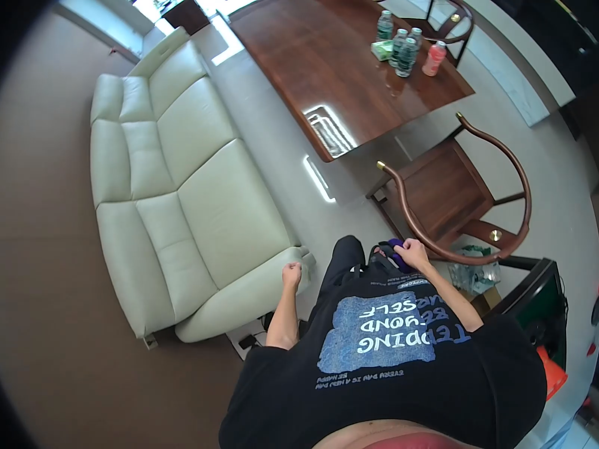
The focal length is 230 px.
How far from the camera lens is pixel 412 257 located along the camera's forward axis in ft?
2.00

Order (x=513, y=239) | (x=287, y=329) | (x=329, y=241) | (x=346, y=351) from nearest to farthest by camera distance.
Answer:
(x=346, y=351), (x=287, y=329), (x=513, y=239), (x=329, y=241)

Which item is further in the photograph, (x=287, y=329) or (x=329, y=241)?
(x=329, y=241)

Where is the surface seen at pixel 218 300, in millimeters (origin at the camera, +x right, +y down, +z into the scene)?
(-457, 409, 1170)

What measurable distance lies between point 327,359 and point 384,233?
133.5cm

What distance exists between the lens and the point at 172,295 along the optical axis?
1053mm

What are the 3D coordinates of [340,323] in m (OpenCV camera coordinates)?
(0.064, 0.159, 0.341)

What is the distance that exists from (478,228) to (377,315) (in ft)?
3.26

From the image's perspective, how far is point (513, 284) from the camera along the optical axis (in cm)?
117.7

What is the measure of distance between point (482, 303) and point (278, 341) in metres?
1.39

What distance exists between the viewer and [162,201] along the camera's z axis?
4.299 ft

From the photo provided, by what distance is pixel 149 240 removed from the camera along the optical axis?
1096 millimetres

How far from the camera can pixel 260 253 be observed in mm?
1227

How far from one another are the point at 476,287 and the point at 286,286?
1215mm

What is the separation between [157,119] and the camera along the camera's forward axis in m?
1.55

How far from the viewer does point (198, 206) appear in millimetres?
1335

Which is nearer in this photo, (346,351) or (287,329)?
(346,351)

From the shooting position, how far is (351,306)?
1.285ft

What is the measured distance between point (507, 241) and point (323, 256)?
3.669 feet

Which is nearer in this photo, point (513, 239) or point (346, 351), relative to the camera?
point (346, 351)

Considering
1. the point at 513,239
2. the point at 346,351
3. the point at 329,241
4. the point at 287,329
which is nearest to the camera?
the point at 346,351

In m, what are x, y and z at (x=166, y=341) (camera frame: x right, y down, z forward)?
(-0.838, 0.689, 1.104)

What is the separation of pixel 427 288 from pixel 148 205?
1.48 meters
